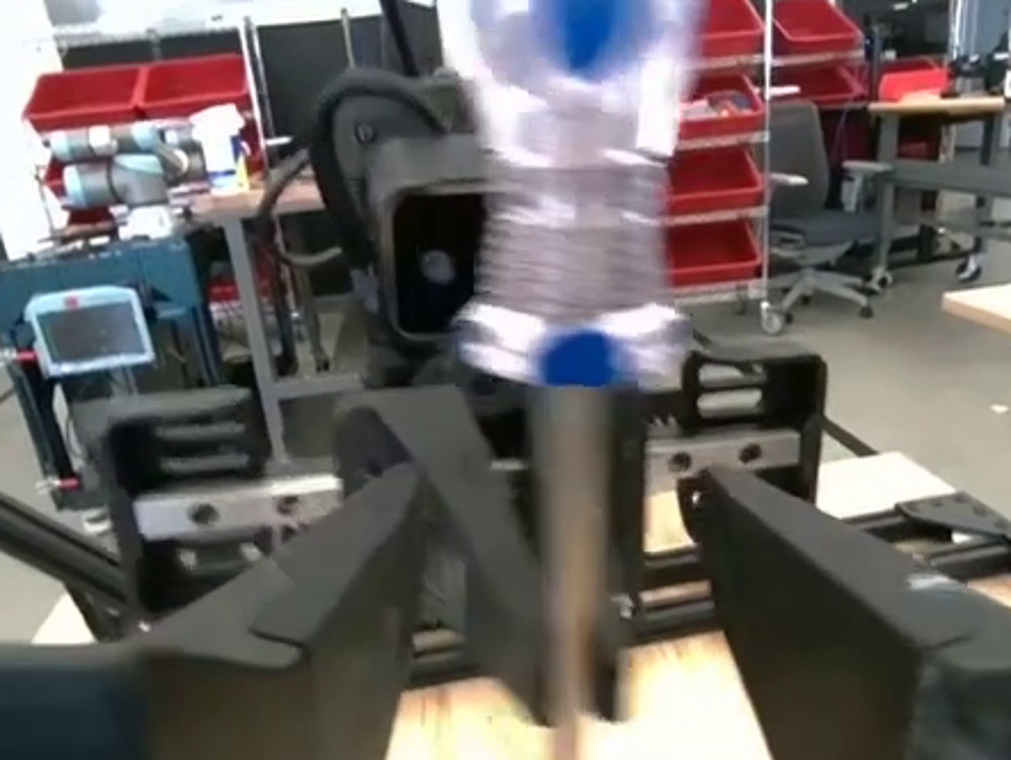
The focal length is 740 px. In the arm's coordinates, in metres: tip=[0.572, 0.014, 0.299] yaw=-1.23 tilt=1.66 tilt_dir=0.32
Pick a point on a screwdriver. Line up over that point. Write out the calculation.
Screwdriver: at (561, 223)
Where the gripper would land: (581, 599)
Gap right in the picture ≈ 0.003 m
Gap up in the picture ≈ -0.018 m (measured in the arm's xy plane; from this camera angle, the point appears above the landing spot)
Picture right, in the arm's axes = (cos(yaw), sin(yaw)) = (cos(-1.23), sin(-1.23)) = (0.334, -0.942)
Picture up, in the arm's axes = (-sin(yaw), cos(yaw)) = (0.942, 0.334)
Move = gap right × picture right + gap up × picture up = 0.003 × (0.334, -0.942) + (-0.018) × (0.942, 0.334) = (-0.016, -0.009) m
Target = tip + move = (0.572, 0.014) + (-0.016, -0.009) = (0.556, 0.005) m
Length of the move = √((-0.016)² + (-0.009)²) = 0.018 m
Lined up before moving (within 0.02 m)? 0.018 < 0.02, so yes
